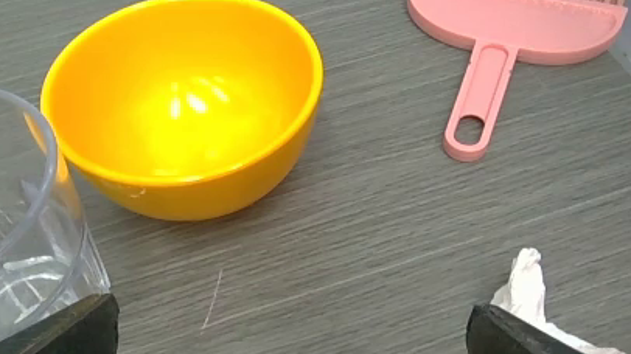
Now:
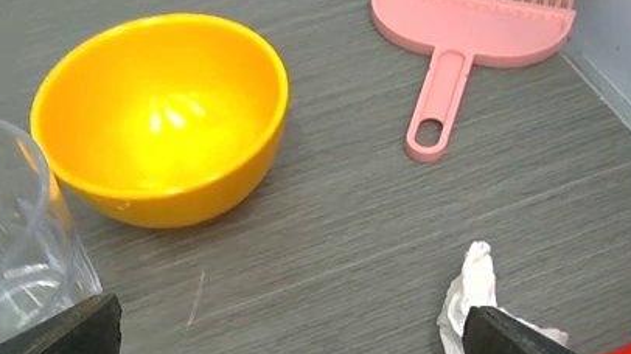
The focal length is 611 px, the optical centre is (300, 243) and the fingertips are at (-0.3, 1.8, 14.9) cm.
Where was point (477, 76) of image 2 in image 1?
[521, 73]
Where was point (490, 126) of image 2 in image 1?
[535, 126]
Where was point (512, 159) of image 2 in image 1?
[559, 161]
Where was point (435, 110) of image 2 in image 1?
[475, 107]
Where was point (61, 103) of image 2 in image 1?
[74, 80]
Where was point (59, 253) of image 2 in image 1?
[65, 244]
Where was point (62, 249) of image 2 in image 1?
[69, 239]
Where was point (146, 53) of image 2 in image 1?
[169, 32]
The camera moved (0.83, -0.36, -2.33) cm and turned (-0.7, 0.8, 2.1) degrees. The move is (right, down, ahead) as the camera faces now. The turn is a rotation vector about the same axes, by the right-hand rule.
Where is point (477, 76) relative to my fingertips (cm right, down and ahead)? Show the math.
Same point in image 1: (521, 73)
Lens distortion: small
With the camera's turn undone = (521, 73) rotated by (0.7, -0.8, -2.1) degrees = (506, 58)
Disparity in x = 506 − 477 = 29 px
Pixels from centre = 506 − 300 = 206 px
Depth = (focal length × move right − pixels from centre × move ahead) ÷ disparity = (611 × 0.83 − 206 × (-2.33)) ÷ 29 = (507.13 − (-479.98)) ÷ 29 = 987.11 ÷ 29 = 34.0 cm
Right of the camera = (x − centre x) × depth ÷ focal length = (477 − 300) × 34.0 ÷ 611 = 9.8 cm
Down from the camera = (y − centre y) × depth ÷ focal length = (76 − 243) × 34.0 ÷ 611 = -9.3 cm
Offset = (right, down, depth) − fingertips = (9.8, -9.3, 34.0) − (-0.3, 1.8, 14.9) = (10.1, -11.1, 19.1) cm
Is that point where the fingertips would close? no
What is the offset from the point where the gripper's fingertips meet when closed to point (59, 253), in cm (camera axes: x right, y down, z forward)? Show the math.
Same point in image 1: (65, 244)
Lens distortion: small
With the camera's turn undone = (65, 244) rotated by (0.7, -0.8, -2.1) degrees = (55, 245)
Disparity in y = 245 − 253 = -8 px, too small to triangulate
Estimated depth ≈ 20.8 cm
Right of the camera = (x − centre x) × depth ÷ focal length = (59 − 300) × 20.8 ÷ 611 = -8.2 cm
Down from the camera = (y − centre y) × depth ÷ focal length = (253 − 243) × 20.8 ÷ 611 = 0.3 cm
Offset = (right, down, depth) − fingertips = (-8.2, 0.3, 20.8) − (-0.3, 1.8, 14.9) = (-7.9, -1.5, 5.9) cm
Is that point where the fingertips would close? no
